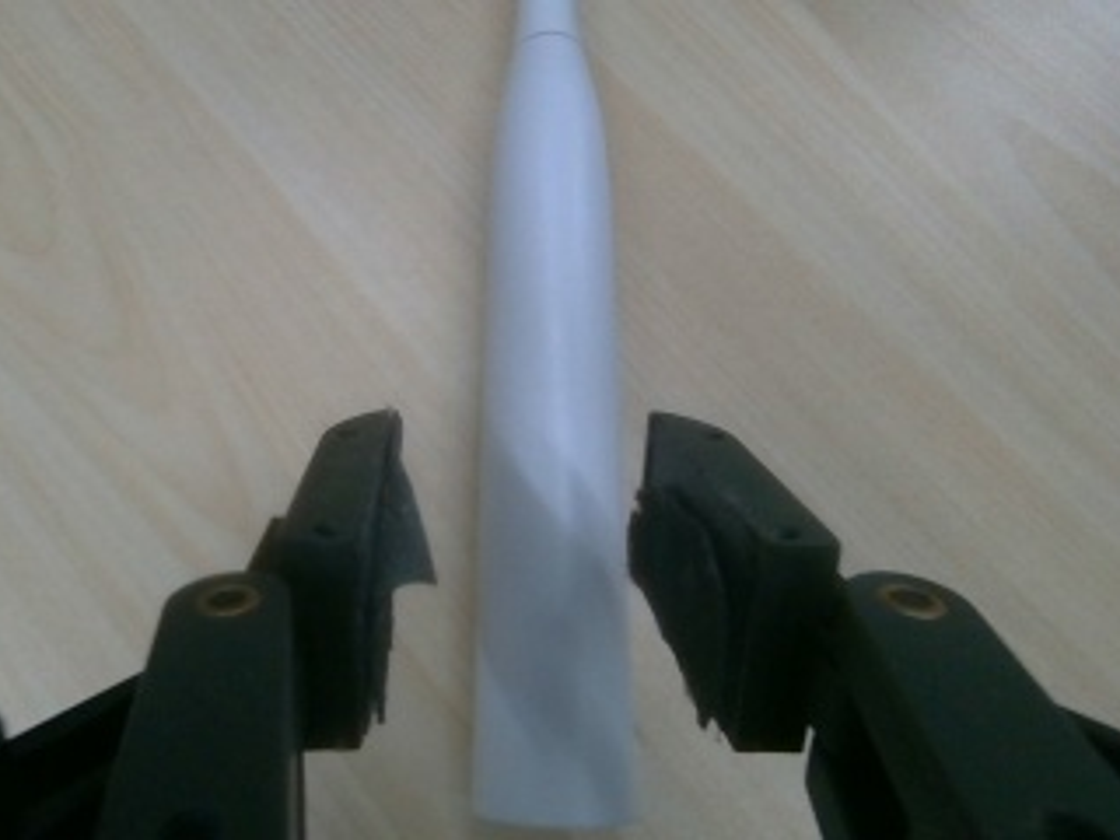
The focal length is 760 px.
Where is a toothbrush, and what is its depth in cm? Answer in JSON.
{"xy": [551, 750], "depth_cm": 12.6}
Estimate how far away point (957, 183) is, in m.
0.175
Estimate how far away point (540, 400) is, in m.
0.142
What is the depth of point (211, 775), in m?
0.050
